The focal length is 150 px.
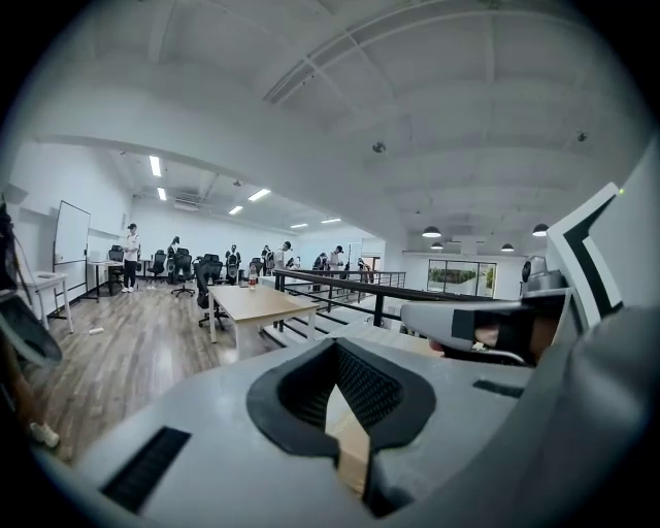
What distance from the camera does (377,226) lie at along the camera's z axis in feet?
14.984

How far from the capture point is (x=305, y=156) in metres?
2.287

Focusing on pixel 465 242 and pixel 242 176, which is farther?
pixel 465 242

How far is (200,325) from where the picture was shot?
1.940 meters

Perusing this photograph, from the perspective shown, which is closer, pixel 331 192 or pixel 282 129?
pixel 282 129

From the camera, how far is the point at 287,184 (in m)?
2.146

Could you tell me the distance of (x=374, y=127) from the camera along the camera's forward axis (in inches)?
91.84

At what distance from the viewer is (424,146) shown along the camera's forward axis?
2.555m

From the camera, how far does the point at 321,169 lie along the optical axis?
259.5 centimetres

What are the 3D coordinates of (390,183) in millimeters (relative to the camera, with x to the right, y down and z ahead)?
(1690, -2317, 4082)

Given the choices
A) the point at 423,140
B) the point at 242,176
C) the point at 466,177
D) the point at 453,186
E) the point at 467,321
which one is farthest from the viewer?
the point at 453,186

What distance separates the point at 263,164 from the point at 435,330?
2403 mm

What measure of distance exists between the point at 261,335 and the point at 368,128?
410.4cm

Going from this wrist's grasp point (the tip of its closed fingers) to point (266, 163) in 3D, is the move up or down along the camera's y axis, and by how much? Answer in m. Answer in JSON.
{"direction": "up", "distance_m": 1.413}

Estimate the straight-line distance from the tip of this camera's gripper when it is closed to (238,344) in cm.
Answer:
118.7

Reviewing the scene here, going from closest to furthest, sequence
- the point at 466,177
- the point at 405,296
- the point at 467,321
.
the point at 467,321
the point at 405,296
the point at 466,177

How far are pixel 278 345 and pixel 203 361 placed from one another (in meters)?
0.969

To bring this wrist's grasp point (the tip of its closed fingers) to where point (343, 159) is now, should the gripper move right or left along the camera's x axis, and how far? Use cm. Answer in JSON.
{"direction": "right", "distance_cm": 24.8}

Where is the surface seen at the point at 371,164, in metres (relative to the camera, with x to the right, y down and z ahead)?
(0.992, -2.460, 3.456)

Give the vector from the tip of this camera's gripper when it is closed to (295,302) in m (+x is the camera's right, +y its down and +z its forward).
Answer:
(-0.374, 0.347, 1.401)

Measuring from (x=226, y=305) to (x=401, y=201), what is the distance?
5.583 meters

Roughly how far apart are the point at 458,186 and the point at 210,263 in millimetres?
6534

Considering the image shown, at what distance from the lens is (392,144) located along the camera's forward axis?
2713 millimetres

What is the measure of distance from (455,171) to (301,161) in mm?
3686

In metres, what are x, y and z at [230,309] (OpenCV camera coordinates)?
(-0.777, 0.362, 1.044)

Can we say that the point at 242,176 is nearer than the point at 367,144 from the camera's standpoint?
Yes

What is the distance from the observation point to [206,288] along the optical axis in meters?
2.043
